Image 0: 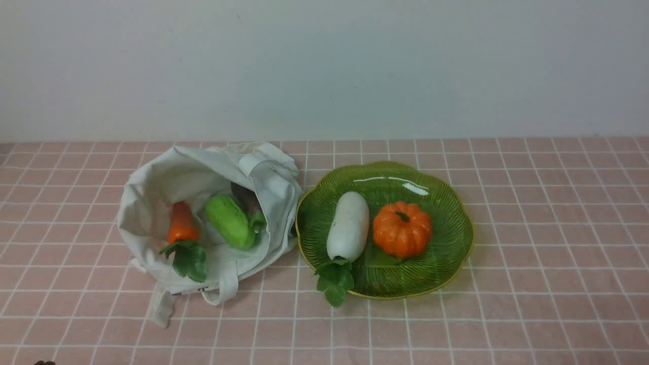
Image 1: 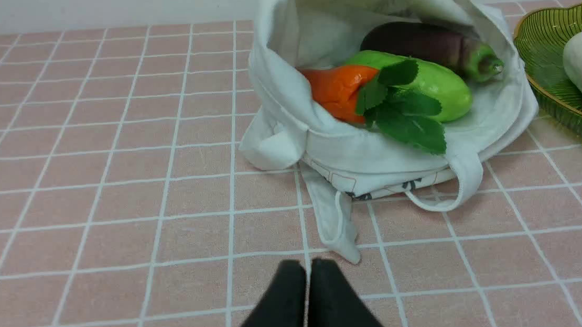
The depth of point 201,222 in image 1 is 12.1 in.
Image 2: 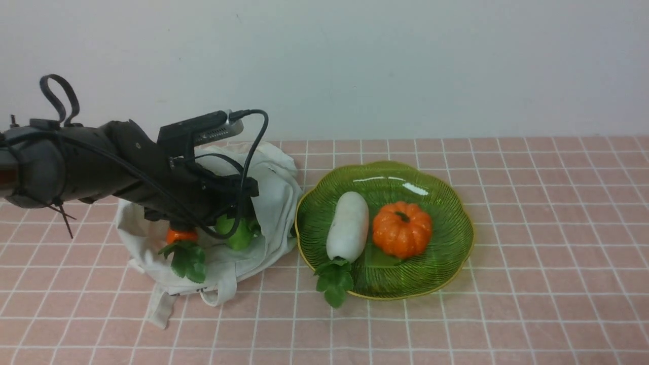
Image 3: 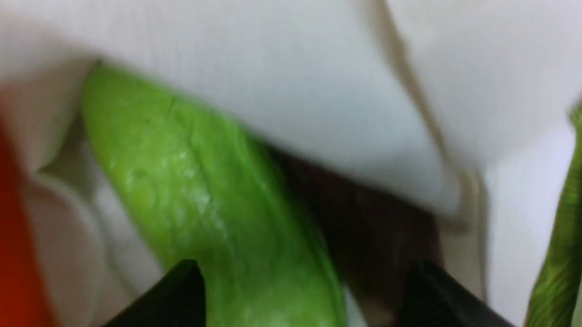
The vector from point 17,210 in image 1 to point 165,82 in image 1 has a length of 6.9 in.
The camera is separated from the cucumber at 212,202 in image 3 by 4.9 in.
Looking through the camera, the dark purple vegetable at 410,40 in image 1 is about 14.8 in away.
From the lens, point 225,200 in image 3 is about 4.9 in away.
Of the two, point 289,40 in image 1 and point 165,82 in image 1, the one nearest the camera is point 289,40 in image 1.
